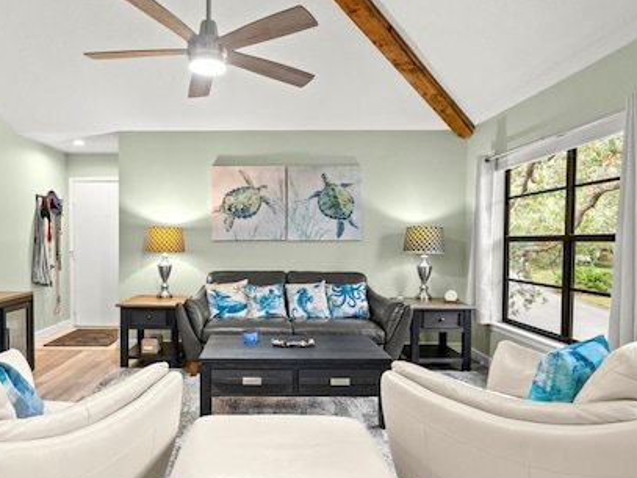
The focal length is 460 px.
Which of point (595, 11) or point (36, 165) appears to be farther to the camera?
point (36, 165)

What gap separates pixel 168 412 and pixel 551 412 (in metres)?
1.31

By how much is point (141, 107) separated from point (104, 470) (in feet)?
12.6

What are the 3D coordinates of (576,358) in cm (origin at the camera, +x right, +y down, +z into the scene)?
(93, 44, 183)

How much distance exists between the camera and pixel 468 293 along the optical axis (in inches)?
185

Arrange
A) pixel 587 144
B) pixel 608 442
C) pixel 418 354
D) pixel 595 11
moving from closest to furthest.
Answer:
pixel 608 442 < pixel 595 11 < pixel 587 144 < pixel 418 354

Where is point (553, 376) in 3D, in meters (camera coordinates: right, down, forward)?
(0.84, 0.51, 1.80)

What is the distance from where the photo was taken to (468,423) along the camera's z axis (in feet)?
5.22

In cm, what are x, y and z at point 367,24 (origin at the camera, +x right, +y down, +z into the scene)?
(34, -160, 359)

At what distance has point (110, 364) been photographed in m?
4.15

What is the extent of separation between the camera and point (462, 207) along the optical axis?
17.1ft

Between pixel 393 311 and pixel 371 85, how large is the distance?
6.71 feet

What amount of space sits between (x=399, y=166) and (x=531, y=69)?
5.47 feet

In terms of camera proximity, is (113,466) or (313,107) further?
(313,107)

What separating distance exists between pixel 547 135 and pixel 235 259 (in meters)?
3.01

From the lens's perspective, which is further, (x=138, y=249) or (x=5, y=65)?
(x=138, y=249)

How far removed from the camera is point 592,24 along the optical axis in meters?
3.06

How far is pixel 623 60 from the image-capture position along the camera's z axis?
3.10 metres

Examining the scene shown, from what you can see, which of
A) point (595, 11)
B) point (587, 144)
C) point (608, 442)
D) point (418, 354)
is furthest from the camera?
point (418, 354)

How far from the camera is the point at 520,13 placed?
3.19 m

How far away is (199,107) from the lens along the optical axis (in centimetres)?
449

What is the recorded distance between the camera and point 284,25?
236 centimetres

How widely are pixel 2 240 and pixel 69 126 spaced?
1.39 m
